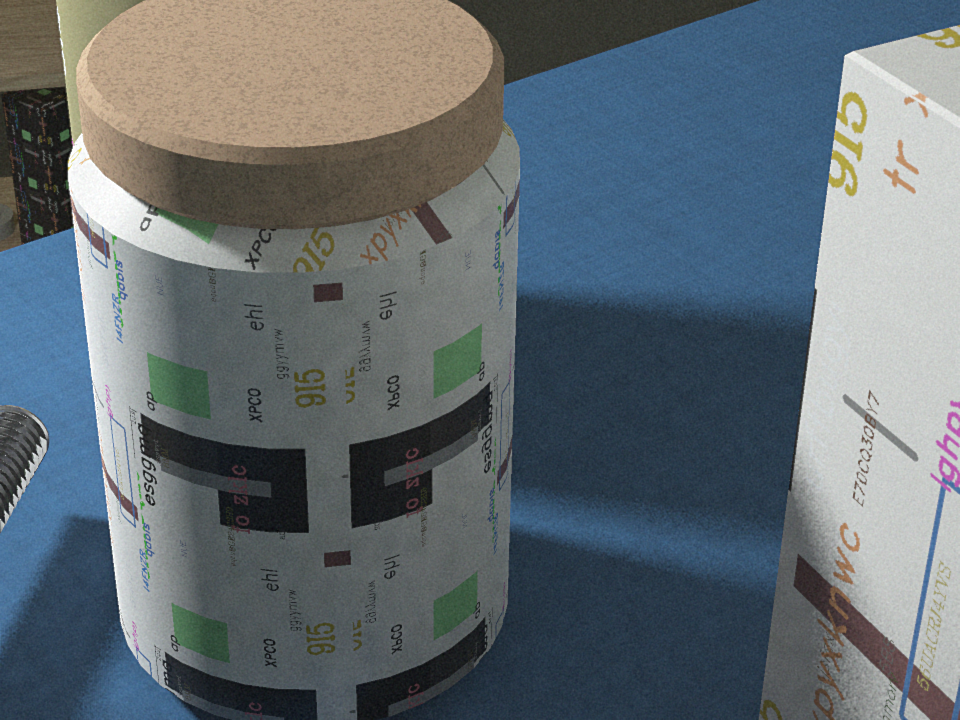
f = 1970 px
From the lens, the jar @ column 301, row 345 is about 32.5 cm away.
From the lens, the spot at pixel column 517, row 89 is about 61.3 cm away.
From the lens, the spot at pixel column 297, row 689 is about 36.9 cm away.
From the lens, the spot at pixel column 249, row 312 is about 32.2 cm away.
From the lens, the spot at pixel column 807, row 247 is about 53.6 cm away.
From the lens, the spot at pixel column 845, row 263 is about 28.2 cm away.
